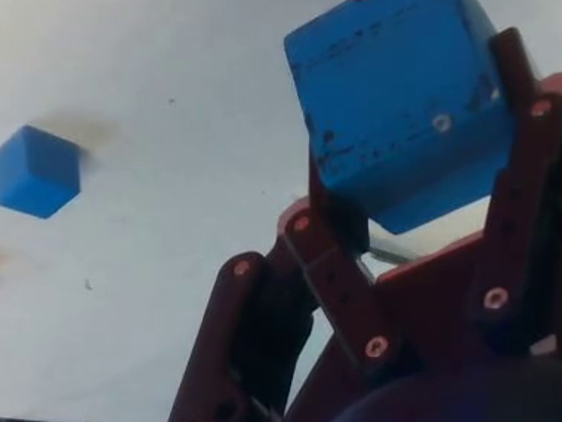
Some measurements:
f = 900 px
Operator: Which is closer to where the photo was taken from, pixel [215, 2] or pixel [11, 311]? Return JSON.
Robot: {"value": "pixel [215, 2]"}
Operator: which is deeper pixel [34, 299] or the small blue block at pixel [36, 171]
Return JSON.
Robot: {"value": "pixel [34, 299]"}
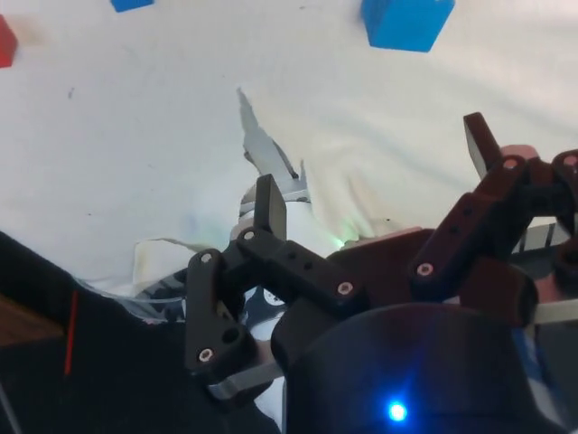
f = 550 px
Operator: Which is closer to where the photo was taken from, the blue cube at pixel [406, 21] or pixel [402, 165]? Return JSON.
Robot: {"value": "blue cube at pixel [406, 21]"}
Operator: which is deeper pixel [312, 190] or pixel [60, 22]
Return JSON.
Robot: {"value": "pixel [312, 190]"}
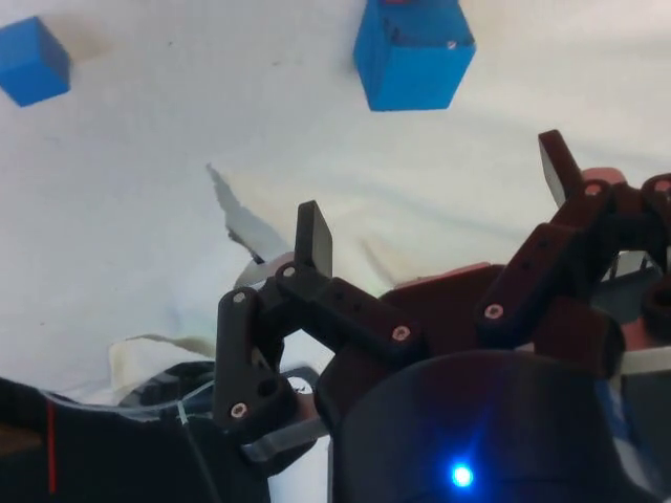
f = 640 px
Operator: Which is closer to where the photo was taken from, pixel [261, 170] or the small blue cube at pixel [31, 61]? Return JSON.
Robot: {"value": "small blue cube at pixel [31, 61]"}
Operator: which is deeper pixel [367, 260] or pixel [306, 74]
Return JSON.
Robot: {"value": "pixel [367, 260]"}
